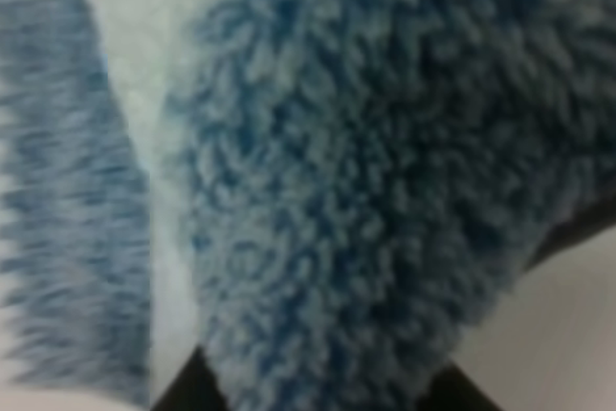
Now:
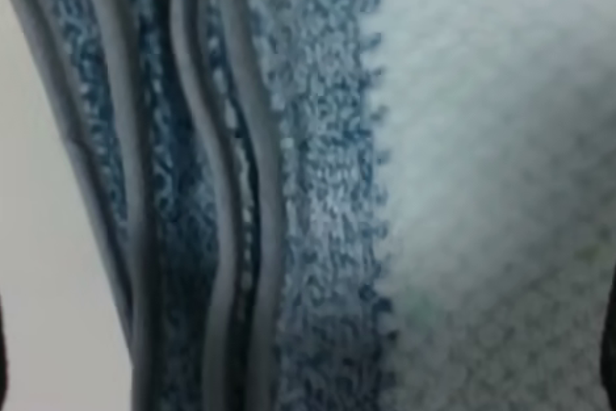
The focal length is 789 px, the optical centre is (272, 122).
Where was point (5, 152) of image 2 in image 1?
out of view
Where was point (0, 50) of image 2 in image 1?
out of view
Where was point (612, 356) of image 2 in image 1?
on the gripper
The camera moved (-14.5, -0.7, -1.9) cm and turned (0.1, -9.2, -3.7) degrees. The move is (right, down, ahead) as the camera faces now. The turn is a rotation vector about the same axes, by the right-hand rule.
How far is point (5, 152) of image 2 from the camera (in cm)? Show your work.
Match in image 1: out of view, so can't triangulate
Depth ≈ 22.0 cm
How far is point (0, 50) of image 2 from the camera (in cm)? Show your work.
Match in image 1: out of view, so can't triangulate
Depth ≈ 21.0 cm
